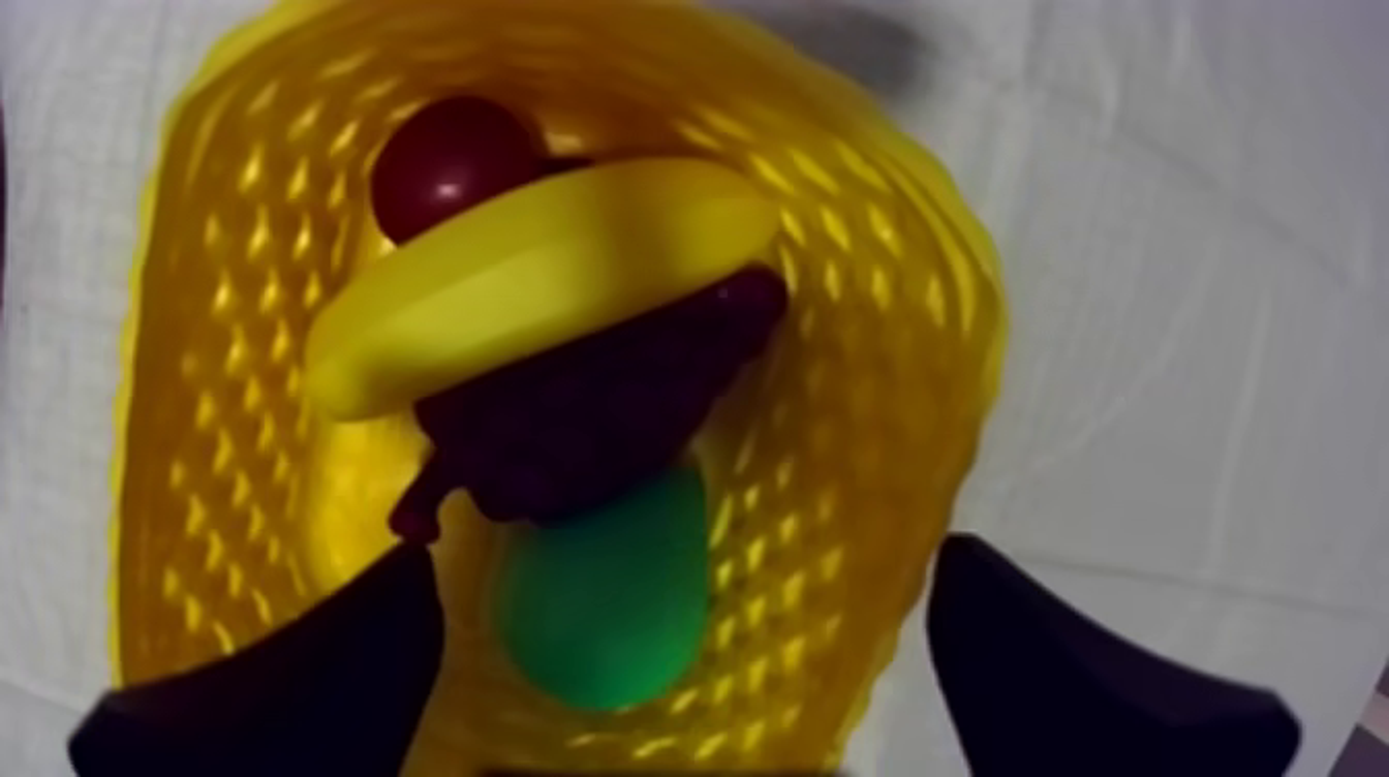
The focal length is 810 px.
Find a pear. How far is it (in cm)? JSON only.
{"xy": [608, 592], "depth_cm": 21.5}
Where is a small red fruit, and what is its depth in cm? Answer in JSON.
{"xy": [455, 162], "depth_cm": 18.5}
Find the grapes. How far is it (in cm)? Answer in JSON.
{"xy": [588, 414], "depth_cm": 20.0}
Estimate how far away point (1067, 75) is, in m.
0.251
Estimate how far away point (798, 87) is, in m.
0.143
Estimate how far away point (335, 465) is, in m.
0.231
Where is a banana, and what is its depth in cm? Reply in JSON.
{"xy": [550, 269], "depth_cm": 17.7}
